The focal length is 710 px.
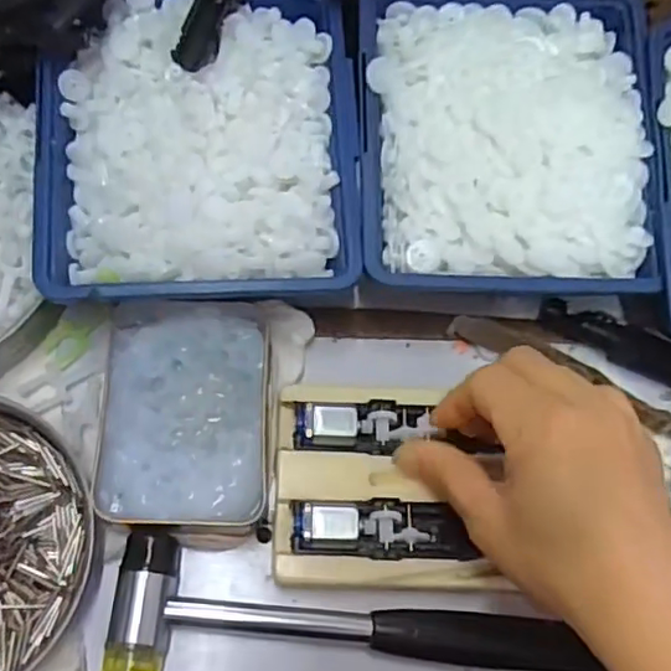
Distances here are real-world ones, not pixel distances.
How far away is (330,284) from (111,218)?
0.104m

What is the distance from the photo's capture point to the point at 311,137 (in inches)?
13.29

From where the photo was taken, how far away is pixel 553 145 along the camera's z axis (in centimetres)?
33.6

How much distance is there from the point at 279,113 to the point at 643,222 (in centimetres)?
17.7

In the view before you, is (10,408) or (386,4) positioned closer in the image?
(10,408)

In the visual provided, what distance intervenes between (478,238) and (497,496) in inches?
4.77

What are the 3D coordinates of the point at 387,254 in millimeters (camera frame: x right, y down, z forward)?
(23, -36, 320)

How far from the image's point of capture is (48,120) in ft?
1.057

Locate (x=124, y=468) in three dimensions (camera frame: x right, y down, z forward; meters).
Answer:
(-0.092, 0.058, 0.301)

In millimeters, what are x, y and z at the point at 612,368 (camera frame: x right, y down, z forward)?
(141, 17, 367)

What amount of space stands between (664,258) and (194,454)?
0.755 ft

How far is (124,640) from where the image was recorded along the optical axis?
0.273m

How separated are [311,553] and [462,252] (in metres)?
0.150

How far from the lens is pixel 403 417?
1.064 ft

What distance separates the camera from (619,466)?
254 millimetres

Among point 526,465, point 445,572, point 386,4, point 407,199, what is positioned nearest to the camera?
point 526,465

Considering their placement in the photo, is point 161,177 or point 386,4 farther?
point 386,4

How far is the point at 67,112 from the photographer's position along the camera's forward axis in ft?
1.087

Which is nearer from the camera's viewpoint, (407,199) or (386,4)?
(407,199)

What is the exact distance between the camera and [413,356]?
0.365 m

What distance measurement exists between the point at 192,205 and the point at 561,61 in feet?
0.623

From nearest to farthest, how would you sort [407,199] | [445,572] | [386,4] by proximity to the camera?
[445,572] < [407,199] < [386,4]

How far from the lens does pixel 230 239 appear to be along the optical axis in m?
0.314
